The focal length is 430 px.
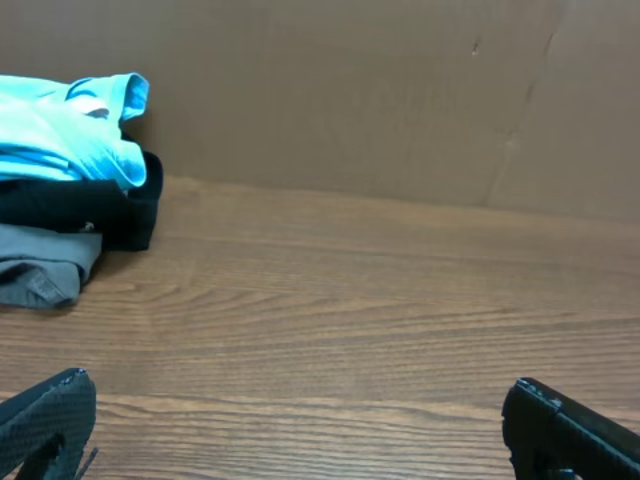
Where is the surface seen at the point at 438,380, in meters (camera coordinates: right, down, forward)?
(0.092, 0.110, 0.341)

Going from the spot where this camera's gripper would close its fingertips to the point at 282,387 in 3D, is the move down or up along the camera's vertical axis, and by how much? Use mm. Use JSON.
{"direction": "down", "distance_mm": 72}

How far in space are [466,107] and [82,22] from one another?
1.593 feet

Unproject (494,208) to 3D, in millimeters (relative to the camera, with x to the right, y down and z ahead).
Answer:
(267, -48, 675)

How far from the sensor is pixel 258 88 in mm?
543

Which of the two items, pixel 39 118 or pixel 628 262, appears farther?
pixel 628 262

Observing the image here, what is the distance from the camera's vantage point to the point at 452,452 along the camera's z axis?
11.30 inches

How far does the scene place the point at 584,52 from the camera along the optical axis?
57.3 cm

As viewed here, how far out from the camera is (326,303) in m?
0.403

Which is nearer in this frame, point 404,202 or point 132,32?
point 132,32

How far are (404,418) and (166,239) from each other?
293 mm

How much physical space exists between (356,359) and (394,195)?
34.8 cm

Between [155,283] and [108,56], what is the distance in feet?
0.990

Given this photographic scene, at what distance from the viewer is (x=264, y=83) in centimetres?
54.1

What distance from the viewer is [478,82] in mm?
574

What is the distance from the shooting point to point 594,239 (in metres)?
0.635

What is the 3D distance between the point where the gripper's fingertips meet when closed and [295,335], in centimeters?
26.7

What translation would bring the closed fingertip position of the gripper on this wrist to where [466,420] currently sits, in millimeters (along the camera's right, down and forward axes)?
(109, 95, 217)

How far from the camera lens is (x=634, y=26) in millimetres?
563

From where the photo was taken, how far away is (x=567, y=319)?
1.461 feet

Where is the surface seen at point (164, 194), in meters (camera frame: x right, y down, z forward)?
(-0.195, -0.058, 0.536)

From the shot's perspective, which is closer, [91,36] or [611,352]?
[611,352]

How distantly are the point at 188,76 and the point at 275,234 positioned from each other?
225 millimetres

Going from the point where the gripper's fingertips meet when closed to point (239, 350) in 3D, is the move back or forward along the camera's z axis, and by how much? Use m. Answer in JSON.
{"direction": "forward", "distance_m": 0.238}

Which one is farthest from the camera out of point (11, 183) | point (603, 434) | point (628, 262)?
point (628, 262)

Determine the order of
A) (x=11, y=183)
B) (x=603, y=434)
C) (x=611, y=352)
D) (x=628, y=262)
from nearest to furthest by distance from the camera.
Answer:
(x=603, y=434)
(x=11, y=183)
(x=611, y=352)
(x=628, y=262)

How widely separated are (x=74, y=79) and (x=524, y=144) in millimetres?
605
